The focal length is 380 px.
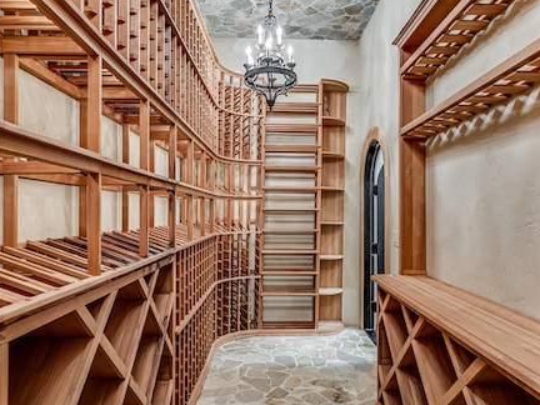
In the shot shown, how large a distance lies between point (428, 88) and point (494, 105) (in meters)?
0.89

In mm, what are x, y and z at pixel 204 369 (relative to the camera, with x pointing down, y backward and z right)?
(1473, -3298, -572)

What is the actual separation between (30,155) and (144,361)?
1355mm

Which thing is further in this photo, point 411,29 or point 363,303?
point 363,303

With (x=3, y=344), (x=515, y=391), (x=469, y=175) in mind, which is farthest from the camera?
(x=469, y=175)

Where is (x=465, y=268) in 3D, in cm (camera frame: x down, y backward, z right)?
(39, -218, 117)

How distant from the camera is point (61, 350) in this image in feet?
4.19

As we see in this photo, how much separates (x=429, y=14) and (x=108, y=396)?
2645 millimetres

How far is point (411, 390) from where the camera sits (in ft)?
6.90

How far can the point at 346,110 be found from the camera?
494cm

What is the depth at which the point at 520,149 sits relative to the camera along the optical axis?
1.70 m

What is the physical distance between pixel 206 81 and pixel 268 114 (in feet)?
4.85

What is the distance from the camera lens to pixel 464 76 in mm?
2225

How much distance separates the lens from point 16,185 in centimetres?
149

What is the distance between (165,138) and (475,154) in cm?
209

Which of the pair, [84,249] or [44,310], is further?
[84,249]

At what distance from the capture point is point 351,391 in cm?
297

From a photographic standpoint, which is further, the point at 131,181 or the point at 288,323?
the point at 288,323

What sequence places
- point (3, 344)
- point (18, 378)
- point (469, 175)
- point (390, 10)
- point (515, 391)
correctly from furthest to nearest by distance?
point (390, 10)
point (469, 175)
point (515, 391)
point (18, 378)
point (3, 344)

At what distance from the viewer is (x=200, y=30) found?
3193mm

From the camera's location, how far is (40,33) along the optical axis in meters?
1.65

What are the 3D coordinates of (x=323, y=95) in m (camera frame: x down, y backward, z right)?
(-1.34, -4.79, 0.68)

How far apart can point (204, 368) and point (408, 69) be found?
9.61ft
